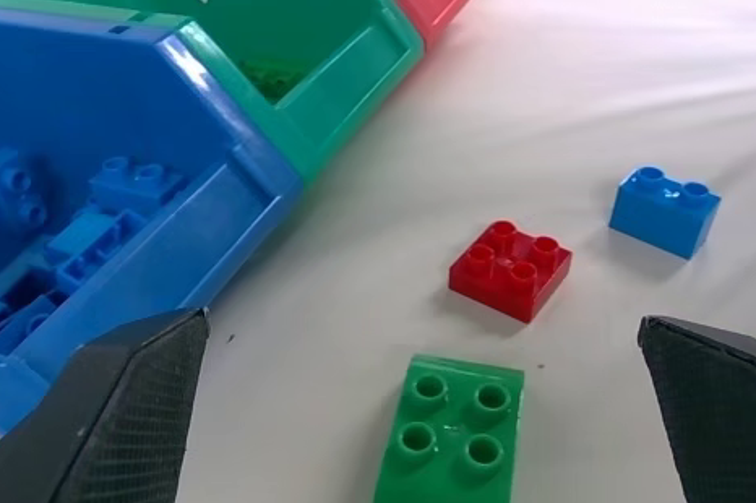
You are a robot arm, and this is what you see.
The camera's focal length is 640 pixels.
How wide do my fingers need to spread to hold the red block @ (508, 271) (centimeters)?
I'd put it at 3.2 centimeters.
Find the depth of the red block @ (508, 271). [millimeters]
Looks like 213 millimeters.
